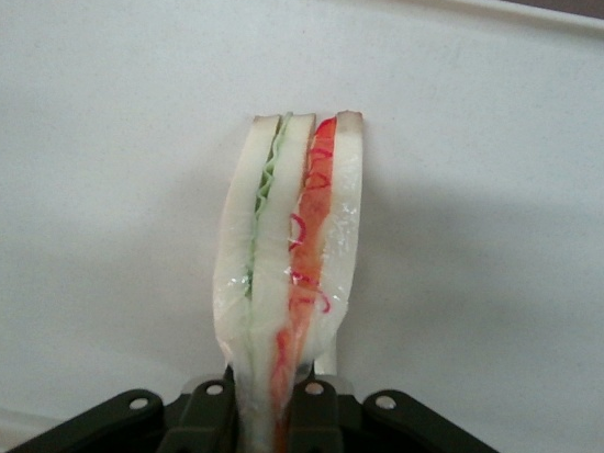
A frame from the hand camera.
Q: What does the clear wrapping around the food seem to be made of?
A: Thin transparent plastic
Q: In this picture, how far from the camera is the sandwich located at <289, 269>, in inches?
A: 5.6 inches
Q: Quick sanity check: the spot at pixel <237, 88> more than 20 inches out from the camera? True or false?
A: False
Q: For this image, determine the depth of the spot at pixel <529, 403>. I need it in inches.
A: 8.8 inches
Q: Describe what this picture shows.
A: A black gripper holds a plastic-wrapped sandwich with green and orange-red fillings above a plain, pale surface.
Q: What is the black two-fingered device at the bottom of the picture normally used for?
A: Gripping and holding objects
Q: The spot at pixel <86, 85> and the sandwich located at <289, 269>: distance, in inches?
A: 5.3 inches
